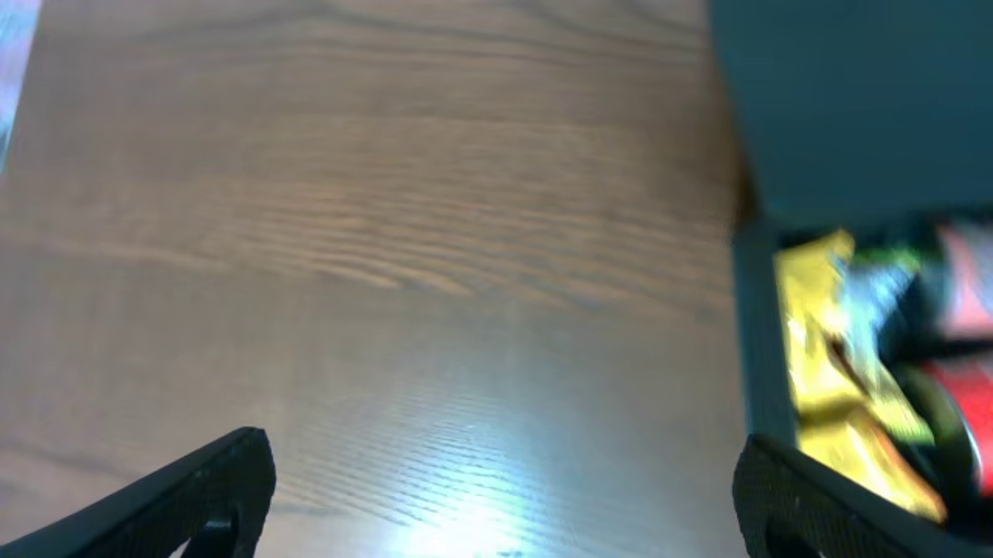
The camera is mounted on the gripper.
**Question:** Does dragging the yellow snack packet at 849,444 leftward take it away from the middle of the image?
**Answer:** No.

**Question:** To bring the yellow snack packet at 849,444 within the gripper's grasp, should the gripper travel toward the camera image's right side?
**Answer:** Yes.

